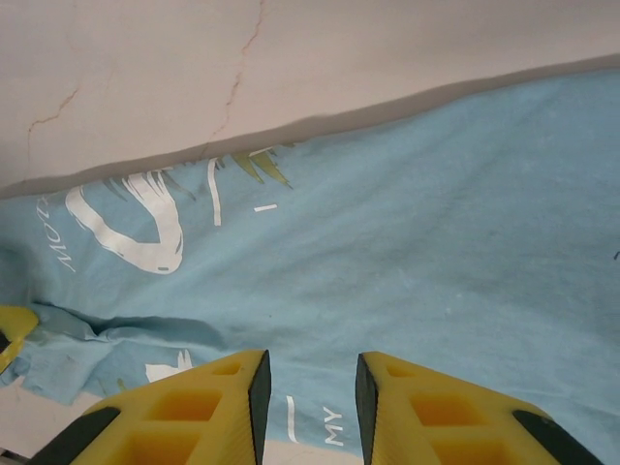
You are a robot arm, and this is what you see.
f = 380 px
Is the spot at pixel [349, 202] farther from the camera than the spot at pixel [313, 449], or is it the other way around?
The spot at pixel [313, 449].
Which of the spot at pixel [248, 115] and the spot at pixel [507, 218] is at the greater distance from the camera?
The spot at pixel [248, 115].
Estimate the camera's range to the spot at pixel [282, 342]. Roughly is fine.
0.24m.
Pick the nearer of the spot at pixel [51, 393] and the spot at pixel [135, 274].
The spot at pixel [135, 274].
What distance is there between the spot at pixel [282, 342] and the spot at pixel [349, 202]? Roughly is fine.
0.11m.
